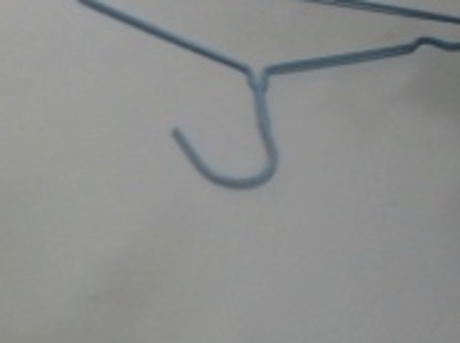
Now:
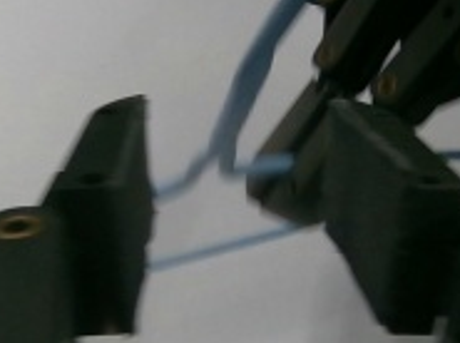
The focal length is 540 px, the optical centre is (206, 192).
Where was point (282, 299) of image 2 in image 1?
[362, 83]
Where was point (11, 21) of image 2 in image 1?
out of view
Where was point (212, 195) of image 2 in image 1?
[326, 16]
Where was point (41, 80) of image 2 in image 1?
out of view
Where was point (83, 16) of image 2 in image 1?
out of view
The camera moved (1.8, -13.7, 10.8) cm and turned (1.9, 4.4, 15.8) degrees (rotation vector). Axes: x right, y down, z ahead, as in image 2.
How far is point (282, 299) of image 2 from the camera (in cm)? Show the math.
Match in image 1: (362, 83)
Lens distortion: small
Corrected for the turn = (362, 83) rotated by (-1.9, -4.4, -15.8) degrees = (286, 71)
Disparity in y = 71 - 299 = -228 px
Pixels from centre = 71 - 192 = -121 px
Depth = (focal length * move down - pixels from centre * move ahead) / disparity = (540 * (-13.7) - (-121) * 10.8) / (-228) = (-7398 - (-1306.8)) / (-228) = -6091.2 / (-228) = 26.7 cm
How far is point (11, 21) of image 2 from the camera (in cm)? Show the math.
Match in image 1: out of view, so can't triangulate
Depth ~ 42.2 cm
